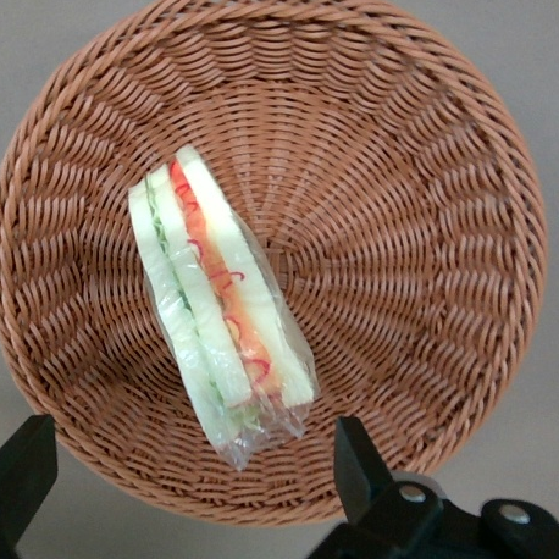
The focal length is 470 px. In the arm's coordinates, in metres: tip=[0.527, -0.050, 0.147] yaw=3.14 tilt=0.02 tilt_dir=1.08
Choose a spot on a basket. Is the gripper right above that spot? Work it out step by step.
Basket: pixel (370, 156)
Spot straight below the gripper: (203, 392)
Offset right in the image ≈ 0.091 m
Offset up in the image ≈ 0.096 m
Image right, in the arm's axes = (cos(yaw), sin(yaw)) = (cos(3.14), sin(3.14)) = (-1.000, 0.002)
Image up, in the arm's axes = (-sin(yaw), cos(yaw)) = (-0.002, -1.000)
Move = offset right * image right + offset up * image up = 0.091 * (-1.000, 0.002) + 0.096 * (-0.002, -1.000) = (-0.091, -0.096) m
Goal = tip + move = (0.527, -0.050) + (-0.091, -0.096) = (0.436, -0.146) m
Length of the move = sqrt((-0.091)^2 + (-0.096)^2) = 0.132 m
Lined up (within 0.02 m)? 0.132 >= 0.02, so no
